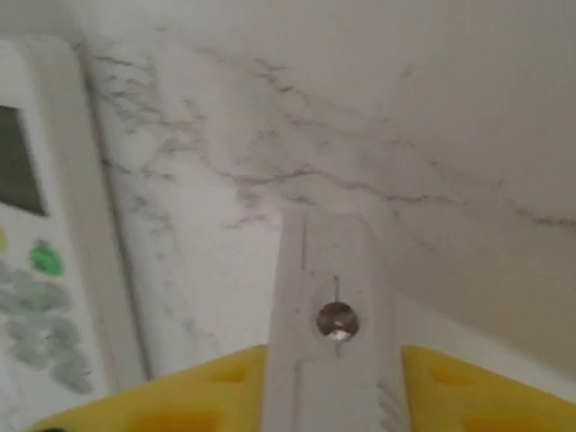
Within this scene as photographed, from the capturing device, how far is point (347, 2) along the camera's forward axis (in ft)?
0.294

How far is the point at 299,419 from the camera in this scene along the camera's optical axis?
2.47 inches

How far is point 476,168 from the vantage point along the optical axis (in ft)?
0.284

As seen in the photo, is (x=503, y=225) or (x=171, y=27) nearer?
(x=503, y=225)

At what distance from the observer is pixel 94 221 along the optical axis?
14.1 cm

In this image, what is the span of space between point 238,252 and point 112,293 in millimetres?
41

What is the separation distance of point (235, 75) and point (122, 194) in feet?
0.173

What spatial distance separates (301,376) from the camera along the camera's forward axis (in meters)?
0.067

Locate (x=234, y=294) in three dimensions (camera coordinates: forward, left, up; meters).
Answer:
(0.134, 0.012, -0.018)

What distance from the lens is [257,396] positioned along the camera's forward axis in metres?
0.075

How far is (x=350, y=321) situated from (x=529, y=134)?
0.037 m

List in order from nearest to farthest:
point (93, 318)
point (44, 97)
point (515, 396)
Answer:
point (515, 396), point (44, 97), point (93, 318)

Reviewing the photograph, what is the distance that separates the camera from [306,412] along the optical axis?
6.3 centimetres

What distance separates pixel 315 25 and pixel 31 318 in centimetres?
12.0

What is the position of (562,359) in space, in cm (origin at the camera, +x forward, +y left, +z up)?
(9.0, -4.4, -2.3)

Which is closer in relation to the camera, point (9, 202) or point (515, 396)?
point (515, 396)

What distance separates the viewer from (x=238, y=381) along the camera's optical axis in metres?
0.079

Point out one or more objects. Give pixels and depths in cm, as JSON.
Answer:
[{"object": "white remote control", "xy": [25, 199], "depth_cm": 14.4}]
